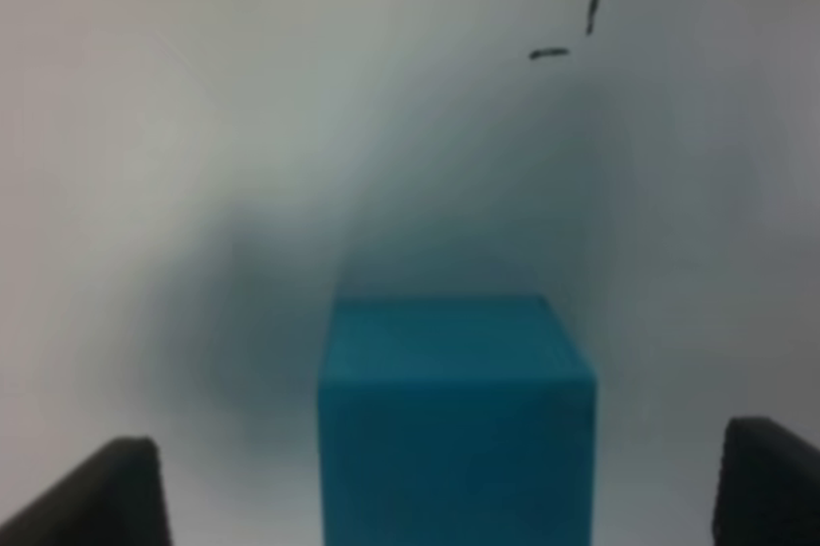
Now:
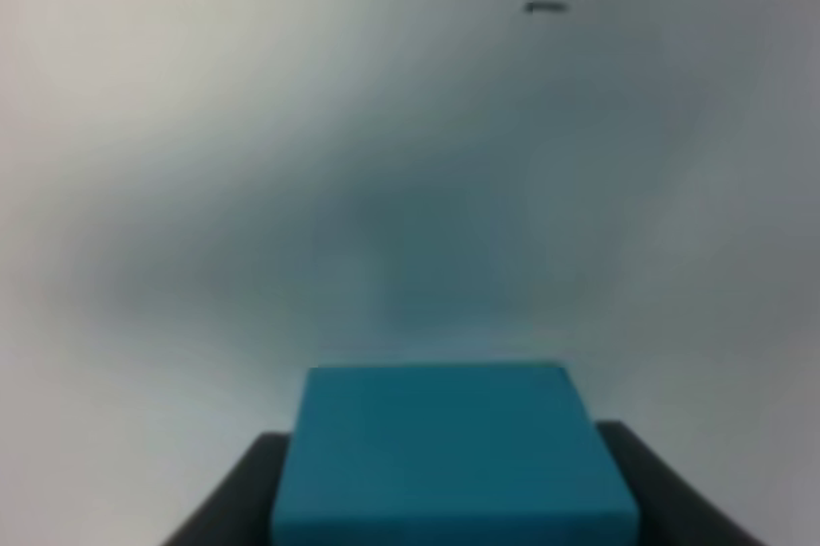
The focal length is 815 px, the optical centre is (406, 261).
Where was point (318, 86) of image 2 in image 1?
[369, 150]
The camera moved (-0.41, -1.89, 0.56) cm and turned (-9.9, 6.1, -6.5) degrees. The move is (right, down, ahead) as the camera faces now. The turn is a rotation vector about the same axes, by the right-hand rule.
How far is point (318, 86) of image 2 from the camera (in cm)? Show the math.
Same point in image 1: (369, 150)
Lens distortion: small
With the camera's turn undone = (369, 150) rotated by (9.9, -6.1, 6.5) degrees = (300, -9)
Disparity in y = -9 − 86 = -95 px
Pixels from centre = -9 − 261 = -270 px
Depth = (focal length × move down − pixels from centre × move ahead) / disparity = (815 × (-1.89) − (-270) × 0.56) / (-95) = (-1540.35 − (-151.2)) / (-95) = -1389.15 / (-95) = 14.6 cm
